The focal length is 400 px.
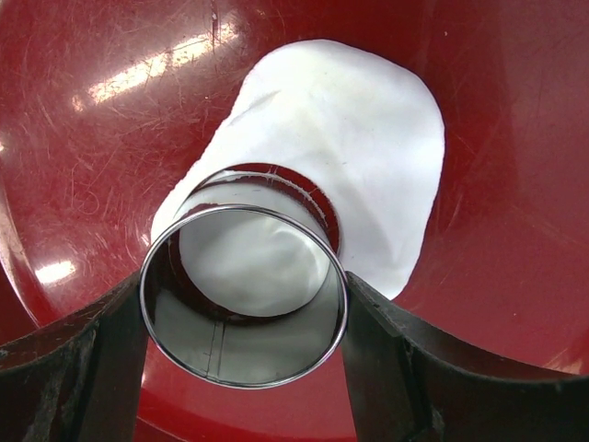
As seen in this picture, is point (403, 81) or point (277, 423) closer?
point (403, 81)

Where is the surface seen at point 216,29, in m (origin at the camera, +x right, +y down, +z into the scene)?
(-0.028, -0.069, 0.142)

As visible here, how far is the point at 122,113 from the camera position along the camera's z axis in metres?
0.151

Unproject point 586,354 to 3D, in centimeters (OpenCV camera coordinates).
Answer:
(14.0, 6.4, 20.3)

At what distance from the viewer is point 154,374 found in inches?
8.01

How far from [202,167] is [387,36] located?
3.31 inches

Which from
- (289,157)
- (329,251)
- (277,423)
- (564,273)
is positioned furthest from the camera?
(277,423)

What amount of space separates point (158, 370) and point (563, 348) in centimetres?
20.2

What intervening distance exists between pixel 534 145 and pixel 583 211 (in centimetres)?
3.8

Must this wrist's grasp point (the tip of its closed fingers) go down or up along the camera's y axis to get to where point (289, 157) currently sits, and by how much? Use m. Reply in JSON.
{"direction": "up", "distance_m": 0.045}

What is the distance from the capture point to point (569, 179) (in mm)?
170

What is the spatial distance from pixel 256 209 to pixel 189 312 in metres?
0.051

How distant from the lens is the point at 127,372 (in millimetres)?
105

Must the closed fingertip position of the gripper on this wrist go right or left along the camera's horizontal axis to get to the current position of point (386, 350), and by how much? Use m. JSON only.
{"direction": "right", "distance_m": 0.039}

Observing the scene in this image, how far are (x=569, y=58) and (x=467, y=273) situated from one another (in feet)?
0.298

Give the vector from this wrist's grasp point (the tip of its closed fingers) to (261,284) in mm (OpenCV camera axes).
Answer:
(5, 3, 5)

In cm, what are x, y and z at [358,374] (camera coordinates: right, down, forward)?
(1.8, 4.4, 11.6)

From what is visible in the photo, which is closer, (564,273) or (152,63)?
(152,63)

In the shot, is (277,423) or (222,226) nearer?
(222,226)

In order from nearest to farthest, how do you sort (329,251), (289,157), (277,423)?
1. (329,251)
2. (289,157)
3. (277,423)

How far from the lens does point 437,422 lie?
0.224 feet

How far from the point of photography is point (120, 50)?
14.2 centimetres

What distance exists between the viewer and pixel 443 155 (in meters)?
0.152

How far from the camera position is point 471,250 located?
180 millimetres

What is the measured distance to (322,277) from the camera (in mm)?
152

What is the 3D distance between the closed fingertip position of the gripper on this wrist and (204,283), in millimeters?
18

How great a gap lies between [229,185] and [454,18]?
0.098m
